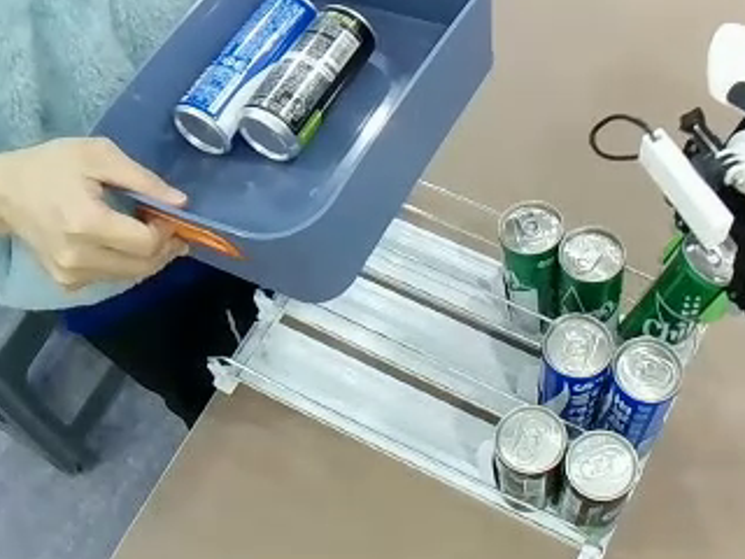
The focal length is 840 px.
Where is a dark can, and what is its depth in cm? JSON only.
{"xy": [317, 66], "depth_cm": 56.0}
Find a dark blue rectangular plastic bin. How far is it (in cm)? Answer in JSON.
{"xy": [355, 168], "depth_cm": 49.4}
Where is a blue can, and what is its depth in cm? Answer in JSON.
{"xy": [210, 112], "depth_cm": 54.4}
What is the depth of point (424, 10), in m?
0.613
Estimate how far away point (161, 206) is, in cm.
48.9
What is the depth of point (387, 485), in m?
0.712
